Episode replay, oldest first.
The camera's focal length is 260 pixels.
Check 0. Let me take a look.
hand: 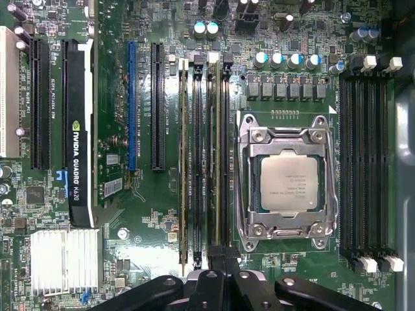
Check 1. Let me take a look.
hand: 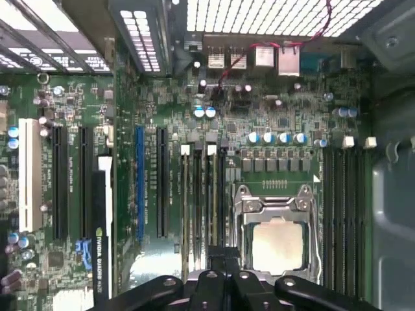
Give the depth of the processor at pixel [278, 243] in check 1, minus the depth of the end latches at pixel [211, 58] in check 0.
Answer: 43 millimetres
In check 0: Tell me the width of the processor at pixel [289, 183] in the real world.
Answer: ~44 millimetres
